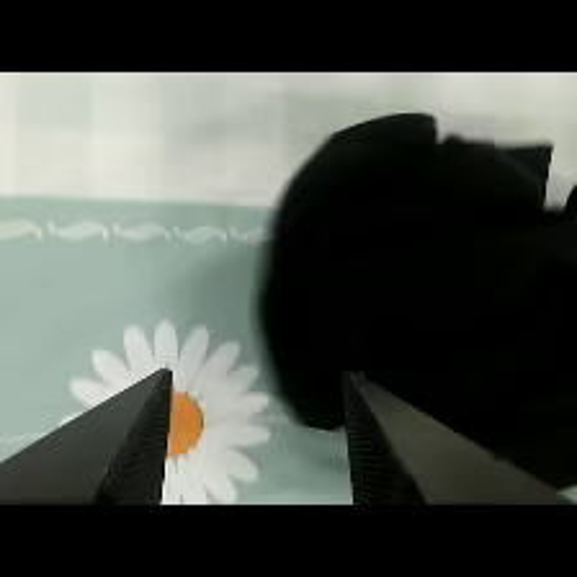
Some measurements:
the point at (158, 127) distance to camera: 36 cm
the point at (166, 351) distance to camera: 35 cm
the point at (155, 328) distance to camera: 35 cm
the point at (233, 315) distance to camera: 36 cm
the point at (96, 266) distance to camera: 34 cm
the point at (57, 397) distance to camera: 33 cm
